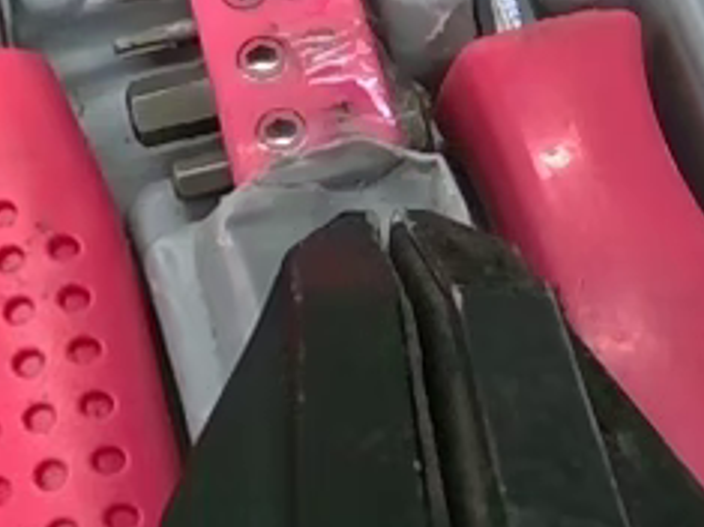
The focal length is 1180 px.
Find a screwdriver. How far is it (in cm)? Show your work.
Pixel: (552, 124)
Endpoints: (482, 203), (657, 125)
Apparent size = √((657 - 482)² + (203 - 125)²) = 192 px
Actual size ≈ 1.7 cm
Distance = focal length × actual size / apparent size = 1180 × 1.7 / 192 = 10.4 cm
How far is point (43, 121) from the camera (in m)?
0.110
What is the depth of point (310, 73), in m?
0.107
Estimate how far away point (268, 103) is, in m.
0.107
